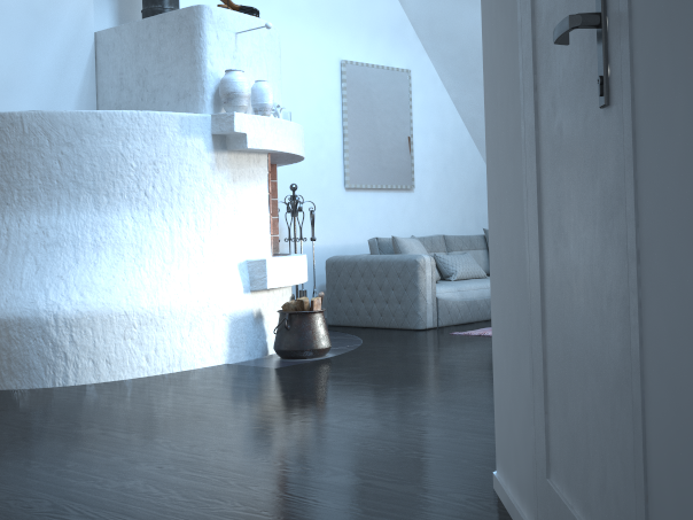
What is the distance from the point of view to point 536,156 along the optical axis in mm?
2250

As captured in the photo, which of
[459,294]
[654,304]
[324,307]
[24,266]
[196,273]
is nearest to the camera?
[654,304]

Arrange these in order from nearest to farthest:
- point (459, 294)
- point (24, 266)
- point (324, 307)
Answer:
point (24, 266) → point (459, 294) → point (324, 307)

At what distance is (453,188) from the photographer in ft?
34.8

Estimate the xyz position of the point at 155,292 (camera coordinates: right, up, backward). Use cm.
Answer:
(-113, -19, -612)

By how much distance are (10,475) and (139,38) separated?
407 centimetres

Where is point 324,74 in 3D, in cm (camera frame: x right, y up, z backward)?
(-20, 170, -925)

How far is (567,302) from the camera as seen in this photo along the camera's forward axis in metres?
2.00

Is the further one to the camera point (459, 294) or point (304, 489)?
point (459, 294)

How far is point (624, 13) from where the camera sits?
57.9 inches

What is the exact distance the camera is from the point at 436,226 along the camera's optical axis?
10.4 m

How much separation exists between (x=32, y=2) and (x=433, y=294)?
3738mm

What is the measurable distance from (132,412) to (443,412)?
146 cm

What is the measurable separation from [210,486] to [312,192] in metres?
5.97

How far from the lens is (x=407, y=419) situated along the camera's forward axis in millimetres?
4342

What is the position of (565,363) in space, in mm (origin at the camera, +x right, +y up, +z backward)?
(443, -209, -2049)

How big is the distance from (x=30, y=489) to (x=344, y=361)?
3.21m

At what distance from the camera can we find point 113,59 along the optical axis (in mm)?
7205

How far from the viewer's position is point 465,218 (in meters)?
10.7

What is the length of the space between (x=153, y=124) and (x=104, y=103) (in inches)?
45.6

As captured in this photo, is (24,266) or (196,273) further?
(196,273)

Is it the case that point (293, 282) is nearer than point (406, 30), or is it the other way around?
point (293, 282)

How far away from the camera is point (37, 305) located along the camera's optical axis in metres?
5.76
